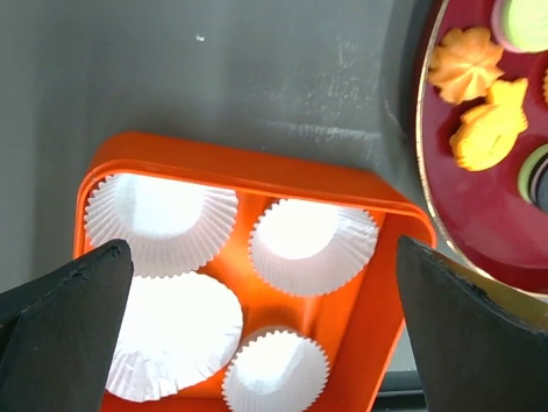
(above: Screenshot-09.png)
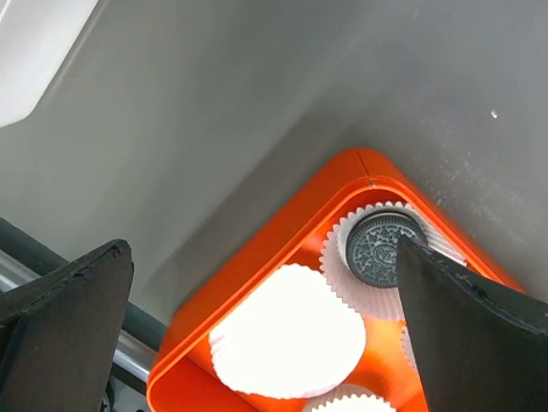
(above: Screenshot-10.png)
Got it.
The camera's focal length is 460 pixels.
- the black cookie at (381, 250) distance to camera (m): 0.258
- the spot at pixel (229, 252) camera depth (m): 0.278
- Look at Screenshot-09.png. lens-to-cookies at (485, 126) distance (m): 0.269
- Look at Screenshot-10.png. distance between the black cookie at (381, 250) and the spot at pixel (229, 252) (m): 0.090
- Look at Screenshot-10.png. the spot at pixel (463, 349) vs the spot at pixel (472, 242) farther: spot at pixel (472, 242)
